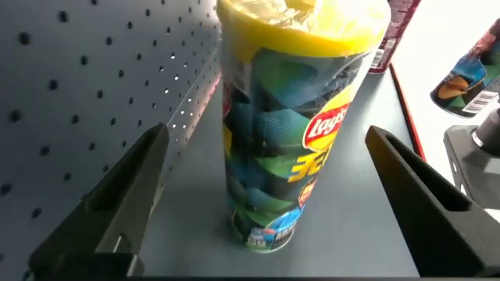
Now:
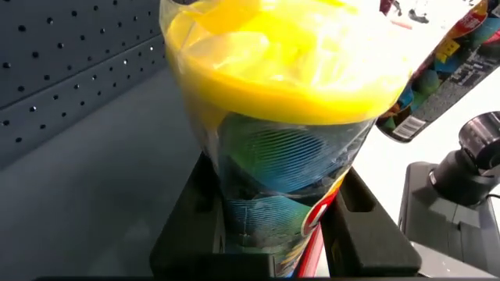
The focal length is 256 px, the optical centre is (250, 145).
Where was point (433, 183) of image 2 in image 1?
[479, 144]
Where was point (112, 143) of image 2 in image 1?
[210, 214]
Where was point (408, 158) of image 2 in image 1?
[440, 124]
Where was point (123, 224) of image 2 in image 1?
out of view
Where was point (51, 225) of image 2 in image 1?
out of view
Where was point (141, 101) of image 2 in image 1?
[208, 154]
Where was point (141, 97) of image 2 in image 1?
[205, 149]
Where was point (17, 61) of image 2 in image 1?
[107, 164]
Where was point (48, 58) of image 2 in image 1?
[128, 148]
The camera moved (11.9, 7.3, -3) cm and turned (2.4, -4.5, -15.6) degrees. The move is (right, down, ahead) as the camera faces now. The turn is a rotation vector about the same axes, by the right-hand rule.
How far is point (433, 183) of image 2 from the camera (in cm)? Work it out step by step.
Match in image 1: (479, 144)
Lens distortion: small
Without the rotation = (479, 144) rotated by (-2.4, 4.5, 15.6) degrees = (509, 225)
Disparity in x = 509 - 433 = 76 px
Pixels from centre = 509 - 250 = 259 px
Depth = (focal length * move right - pixels from centre * move ahead) / disparity = (256 * 11.9 - 259 * (-3)) / 76 = (3046.4 - (-777)) / 76 = 3823.4 / 76 = 50.3 cm
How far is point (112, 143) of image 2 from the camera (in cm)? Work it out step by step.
Match in image 1: (210, 214)
Lens distortion: small
Without the rotation = (210, 214) rotated by (-2.4, 4.5, 15.6) degrees = (211, 214)
Disparity in x = 211 - 112 = 99 px
Pixels from centre = 211 - 250 = -39 px
Depth = (focal length * move right - pixels from centre * move ahead) / disparity = (256 * 11.9 - (-39) * (-3)) / 99 = (3046.4 - 117) / 99 = 2929.4 / 99 = 29.6 cm
